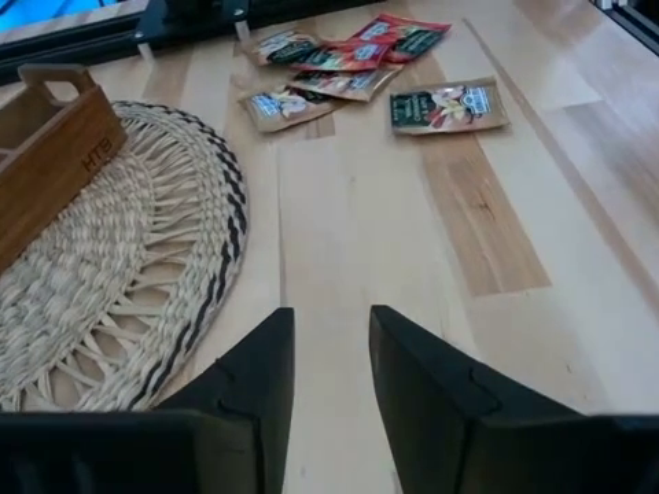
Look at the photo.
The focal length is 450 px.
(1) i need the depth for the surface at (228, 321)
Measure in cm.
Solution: Estimated at 23cm.
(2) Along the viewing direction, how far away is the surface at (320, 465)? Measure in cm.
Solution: Approximately 18cm.
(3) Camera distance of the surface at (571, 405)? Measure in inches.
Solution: Depth: 7in.
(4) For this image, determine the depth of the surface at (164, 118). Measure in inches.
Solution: Its depth is about 14in.
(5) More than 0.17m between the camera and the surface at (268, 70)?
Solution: Yes.
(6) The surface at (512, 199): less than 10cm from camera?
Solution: No.
